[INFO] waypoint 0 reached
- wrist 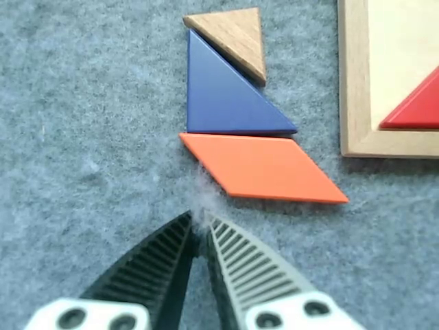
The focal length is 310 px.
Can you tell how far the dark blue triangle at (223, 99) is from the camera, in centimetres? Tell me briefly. I'd say 13.0 cm.
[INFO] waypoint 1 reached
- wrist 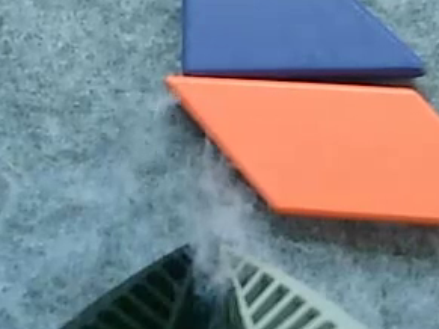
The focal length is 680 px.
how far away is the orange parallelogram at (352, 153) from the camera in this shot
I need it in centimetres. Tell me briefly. I'd say 12.4 cm.
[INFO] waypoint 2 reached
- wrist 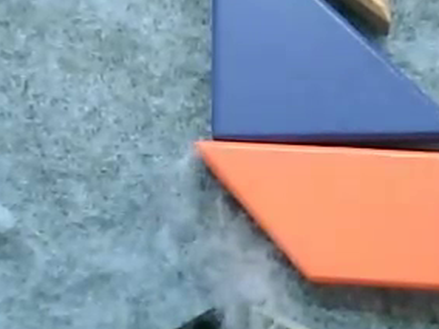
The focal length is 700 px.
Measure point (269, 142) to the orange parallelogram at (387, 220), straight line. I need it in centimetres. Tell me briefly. 2.6 cm
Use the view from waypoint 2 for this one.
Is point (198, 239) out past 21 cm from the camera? no
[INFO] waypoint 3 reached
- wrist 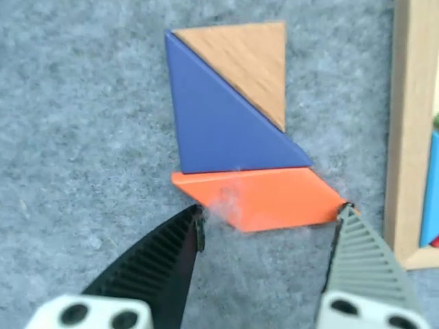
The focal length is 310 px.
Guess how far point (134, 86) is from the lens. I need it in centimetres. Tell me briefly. Roughly 10.6 cm.
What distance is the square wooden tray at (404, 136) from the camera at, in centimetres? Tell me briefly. The depth is 10.3 cm.
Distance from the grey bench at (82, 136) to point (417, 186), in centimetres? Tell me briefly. I'd say 12.1 cm.
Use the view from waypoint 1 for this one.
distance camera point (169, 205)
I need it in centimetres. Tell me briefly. About 13.6 cm from the camera.
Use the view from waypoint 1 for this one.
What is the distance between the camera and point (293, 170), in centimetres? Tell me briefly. It's roughly 12.5 cm from the lens.
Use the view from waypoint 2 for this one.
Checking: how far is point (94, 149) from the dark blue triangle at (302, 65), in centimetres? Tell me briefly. About 4.5 cm, straight-line.
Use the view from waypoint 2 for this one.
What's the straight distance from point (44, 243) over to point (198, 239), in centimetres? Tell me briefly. Estimated: 3.1 cm.
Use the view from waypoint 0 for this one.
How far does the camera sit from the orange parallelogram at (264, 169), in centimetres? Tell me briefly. The camera is 12.5 cm from the orange parallelogram at (264, 169).
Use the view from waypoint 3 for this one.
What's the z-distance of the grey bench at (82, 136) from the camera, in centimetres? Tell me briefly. 11.3 cm, roughly.
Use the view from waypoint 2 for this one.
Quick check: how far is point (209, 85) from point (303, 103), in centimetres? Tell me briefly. They're about 2.2 cm apart.
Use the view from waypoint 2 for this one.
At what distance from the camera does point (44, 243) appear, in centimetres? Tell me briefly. Approximately 14.1 cm.
